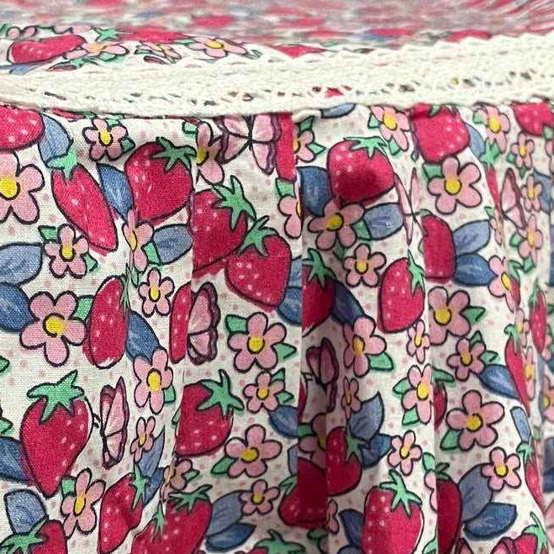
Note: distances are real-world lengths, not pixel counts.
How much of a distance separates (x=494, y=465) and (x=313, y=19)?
0.35m

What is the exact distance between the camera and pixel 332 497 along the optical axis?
1.40 feet

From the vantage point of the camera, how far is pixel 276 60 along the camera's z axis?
456 mm

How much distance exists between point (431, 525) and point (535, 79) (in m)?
0.21

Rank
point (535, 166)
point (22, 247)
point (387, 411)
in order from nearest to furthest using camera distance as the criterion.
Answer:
point (22, 247) < point (387, 411) < point (535, 166)

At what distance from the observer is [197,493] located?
0.43 metres

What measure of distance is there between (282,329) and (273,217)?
0.13ft

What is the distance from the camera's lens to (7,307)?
0.34 metres

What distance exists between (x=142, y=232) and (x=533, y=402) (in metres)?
0.19

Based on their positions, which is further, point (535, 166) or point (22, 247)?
point (535, 166)

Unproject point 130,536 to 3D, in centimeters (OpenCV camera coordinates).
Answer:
(-5, 9, 38)

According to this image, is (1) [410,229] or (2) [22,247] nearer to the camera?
(2) [22,247]

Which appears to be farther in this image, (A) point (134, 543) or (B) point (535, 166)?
(B) point (535, 166)

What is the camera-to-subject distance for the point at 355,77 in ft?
1.49

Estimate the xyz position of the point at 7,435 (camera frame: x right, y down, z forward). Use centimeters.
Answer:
(-8, 5, 33)

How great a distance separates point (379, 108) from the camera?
0.44 meters

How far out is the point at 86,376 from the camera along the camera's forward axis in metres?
0.35

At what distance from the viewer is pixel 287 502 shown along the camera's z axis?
1.46 feet

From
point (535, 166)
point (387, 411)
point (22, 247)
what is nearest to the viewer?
point (22, 247)

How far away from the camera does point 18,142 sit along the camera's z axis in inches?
13.4

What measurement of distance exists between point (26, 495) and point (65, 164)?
0.10m

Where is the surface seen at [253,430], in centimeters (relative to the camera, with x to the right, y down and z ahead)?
(-1, 6, 42)

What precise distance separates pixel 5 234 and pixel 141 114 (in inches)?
2.7
